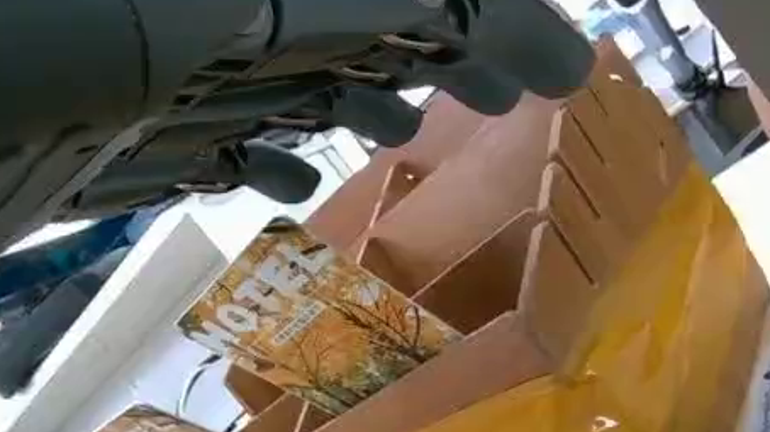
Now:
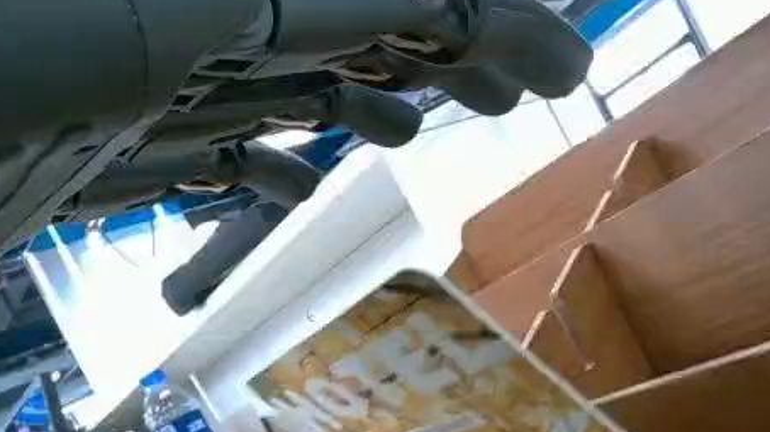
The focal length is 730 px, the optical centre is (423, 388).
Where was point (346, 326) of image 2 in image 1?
[243, 261]
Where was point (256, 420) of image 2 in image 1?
out of view
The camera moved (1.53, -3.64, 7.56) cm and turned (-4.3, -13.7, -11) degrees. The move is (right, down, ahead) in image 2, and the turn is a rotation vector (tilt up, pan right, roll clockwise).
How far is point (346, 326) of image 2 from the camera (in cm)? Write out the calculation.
Same point in image 1: (243, 261)
Lens distortion: small
Corrected for the turn = (243, 261) rotated by (4.3, 13.7, 11) degrees = (451, 192)
Disparity in y = 192 − 326 = -134 px
Pixels from centre = 192 − 388 = -196 px
Depth = (focal length × move down − pixels from centre × move ahead) / disparity = (730 × (-3.64) − (-196) × 7.56) / (-134) = (-2657.2 − (-1481.76)) / (-134) = -1175.44 / (-134) = 8.8 cm
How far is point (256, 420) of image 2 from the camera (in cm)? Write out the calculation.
Same point in image 1: out of view, so can't triangulate
Depth ≈ 97.1 cm
